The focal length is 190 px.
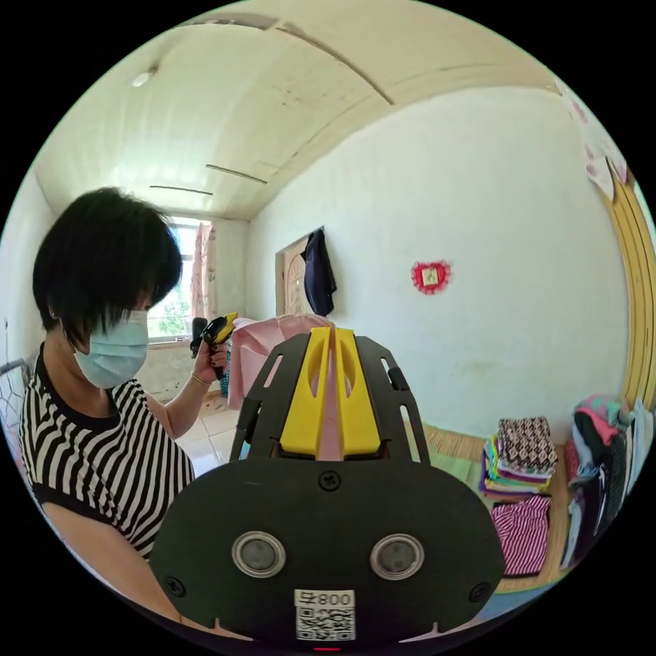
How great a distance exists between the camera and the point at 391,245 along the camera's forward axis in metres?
1.453

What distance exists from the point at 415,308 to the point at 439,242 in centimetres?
53.0

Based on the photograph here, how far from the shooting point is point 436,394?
1313 millimetres

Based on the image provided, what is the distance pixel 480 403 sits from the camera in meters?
1.068

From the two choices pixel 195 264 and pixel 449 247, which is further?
pixel 195 264

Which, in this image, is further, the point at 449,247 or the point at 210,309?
the point at 210,309

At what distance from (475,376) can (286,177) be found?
336.3cm

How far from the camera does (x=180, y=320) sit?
2829 mm

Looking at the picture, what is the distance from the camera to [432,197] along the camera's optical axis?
1.122m

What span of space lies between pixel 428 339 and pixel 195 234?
13.865 ft

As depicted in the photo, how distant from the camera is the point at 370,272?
1639 millimetres

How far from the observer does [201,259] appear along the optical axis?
2.982 m

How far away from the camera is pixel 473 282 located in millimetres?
1044

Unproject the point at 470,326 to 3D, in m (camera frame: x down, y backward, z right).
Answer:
(-0.044, -1.098, 0.954)

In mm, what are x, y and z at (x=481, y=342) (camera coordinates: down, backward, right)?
(62, -1048, 1013)

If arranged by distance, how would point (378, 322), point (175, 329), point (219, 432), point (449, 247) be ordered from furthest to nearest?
point (175, 329) > point (219, 432) > point (378, 322) > point (449, 247)

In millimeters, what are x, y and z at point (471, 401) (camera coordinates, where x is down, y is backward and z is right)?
(492, -1112, 1025)

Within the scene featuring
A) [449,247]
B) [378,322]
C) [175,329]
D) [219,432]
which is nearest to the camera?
[449,247]

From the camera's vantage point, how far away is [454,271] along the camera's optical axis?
112.9cm

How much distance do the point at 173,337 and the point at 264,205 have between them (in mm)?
2923

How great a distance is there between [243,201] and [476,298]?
12.244 feet

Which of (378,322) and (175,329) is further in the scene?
(175,329)

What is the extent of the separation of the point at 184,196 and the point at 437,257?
3.876 meters
